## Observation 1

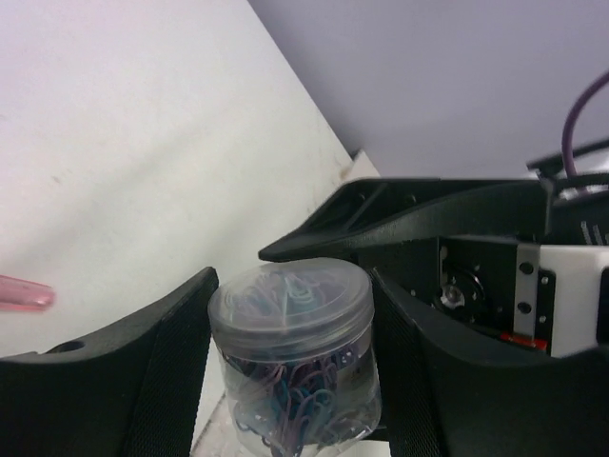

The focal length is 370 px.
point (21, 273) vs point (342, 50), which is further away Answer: Point (342, 50).
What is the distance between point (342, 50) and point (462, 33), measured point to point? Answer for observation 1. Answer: 20.1 cm.
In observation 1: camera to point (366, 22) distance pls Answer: 61.6 cm.
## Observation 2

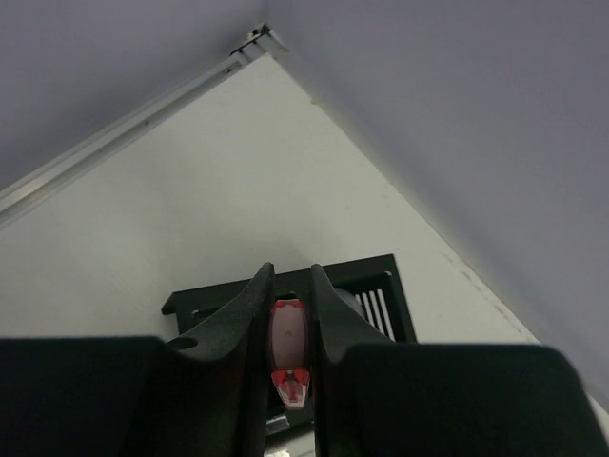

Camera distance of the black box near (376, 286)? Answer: 33.3 cm.
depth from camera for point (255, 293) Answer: 11.5 cm.
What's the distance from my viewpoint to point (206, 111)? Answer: 43.8 cm.
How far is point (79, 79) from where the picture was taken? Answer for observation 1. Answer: 37.3 cm.
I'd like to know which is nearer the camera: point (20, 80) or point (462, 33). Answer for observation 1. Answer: Point (20, 80).
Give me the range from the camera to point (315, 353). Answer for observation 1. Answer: 10.7 cm.
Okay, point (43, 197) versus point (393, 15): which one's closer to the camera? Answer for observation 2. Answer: Point (43, 197).
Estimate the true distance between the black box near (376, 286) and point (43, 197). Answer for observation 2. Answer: 32.1 cm.
